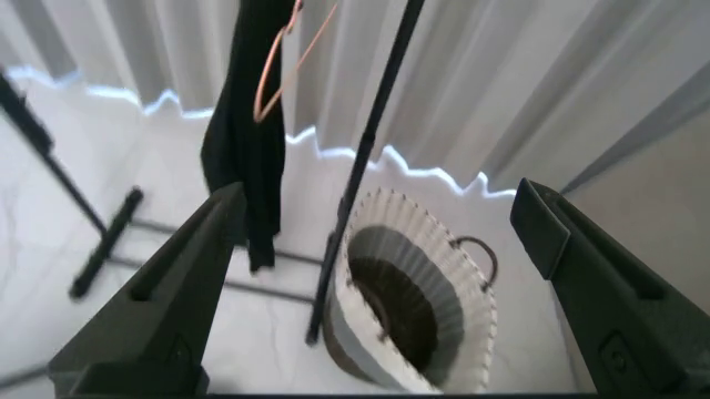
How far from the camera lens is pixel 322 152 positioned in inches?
58.11

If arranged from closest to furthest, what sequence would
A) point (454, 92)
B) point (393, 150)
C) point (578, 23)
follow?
point (578, 23), point (454, 92), point (393, 150)

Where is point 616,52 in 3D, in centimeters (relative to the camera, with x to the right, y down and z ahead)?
(75.3, -42.2, 100.8)

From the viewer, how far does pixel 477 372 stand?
29.60 inches

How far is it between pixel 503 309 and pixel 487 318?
0.565 metres

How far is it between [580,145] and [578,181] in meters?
0.186

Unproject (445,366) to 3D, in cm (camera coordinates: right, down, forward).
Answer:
(23.4, 41.9, 89.7)

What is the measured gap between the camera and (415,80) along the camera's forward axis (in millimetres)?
1160

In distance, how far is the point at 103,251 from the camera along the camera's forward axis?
1.086 meters

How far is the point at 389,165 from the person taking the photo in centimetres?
151.5

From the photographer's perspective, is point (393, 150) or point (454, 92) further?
point (393, 150)

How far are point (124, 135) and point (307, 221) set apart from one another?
0.760m

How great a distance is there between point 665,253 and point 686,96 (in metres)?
0.492

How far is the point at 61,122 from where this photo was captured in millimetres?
1299

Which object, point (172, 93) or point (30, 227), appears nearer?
point (30, 227)

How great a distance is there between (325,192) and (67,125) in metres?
0.978

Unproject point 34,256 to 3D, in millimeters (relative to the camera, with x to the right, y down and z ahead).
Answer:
(-951, 169, 1057)

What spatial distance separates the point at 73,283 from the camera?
3.349 feet

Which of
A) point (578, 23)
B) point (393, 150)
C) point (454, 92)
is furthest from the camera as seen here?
point (393, 150)

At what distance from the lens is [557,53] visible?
1.016 m

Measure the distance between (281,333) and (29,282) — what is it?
738mm

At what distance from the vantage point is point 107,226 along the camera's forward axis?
1.154 metres

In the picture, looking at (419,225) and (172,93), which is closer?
(419,225)
